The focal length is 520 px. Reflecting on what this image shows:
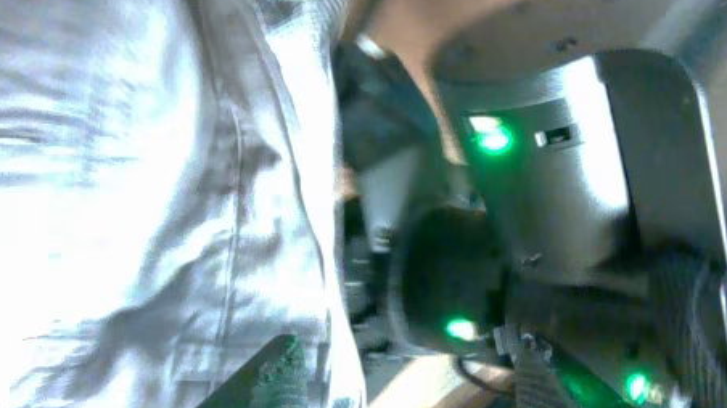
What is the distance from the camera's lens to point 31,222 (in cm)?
22.2

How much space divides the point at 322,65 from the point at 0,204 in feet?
0.448

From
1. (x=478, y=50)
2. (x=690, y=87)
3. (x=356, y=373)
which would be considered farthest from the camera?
(x=356, y=373)

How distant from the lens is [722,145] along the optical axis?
0.088 m

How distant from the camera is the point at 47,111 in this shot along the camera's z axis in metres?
0.217

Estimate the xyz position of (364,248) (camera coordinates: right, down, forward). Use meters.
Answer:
(0.001, 0.017, 0.201)

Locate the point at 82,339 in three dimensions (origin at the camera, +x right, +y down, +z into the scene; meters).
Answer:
(-0.123, 0.060, 0.246)

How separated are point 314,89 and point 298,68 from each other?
0.011 meters

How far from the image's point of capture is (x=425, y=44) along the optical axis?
337 mm

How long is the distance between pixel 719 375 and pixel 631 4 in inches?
3.23

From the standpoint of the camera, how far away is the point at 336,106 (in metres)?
0.193

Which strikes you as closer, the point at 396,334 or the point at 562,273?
the point at 562,273

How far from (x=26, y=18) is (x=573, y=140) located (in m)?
0.207

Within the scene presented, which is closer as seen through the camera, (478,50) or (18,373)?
(478,50)

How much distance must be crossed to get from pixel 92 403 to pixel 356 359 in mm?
133

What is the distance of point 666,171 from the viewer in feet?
0.309

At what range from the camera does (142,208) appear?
0.817 ft

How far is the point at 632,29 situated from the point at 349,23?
8.94 inches

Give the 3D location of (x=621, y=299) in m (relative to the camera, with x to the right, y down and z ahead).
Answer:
(0.067, 0.025, 0.130)

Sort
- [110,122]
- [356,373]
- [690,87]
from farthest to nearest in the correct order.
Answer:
1. [110,122]
2. [356,373]
3. [690,87]

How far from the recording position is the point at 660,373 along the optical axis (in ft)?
0.407

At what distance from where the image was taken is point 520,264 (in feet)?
0.429

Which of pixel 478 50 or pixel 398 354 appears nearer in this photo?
pixel 478 50
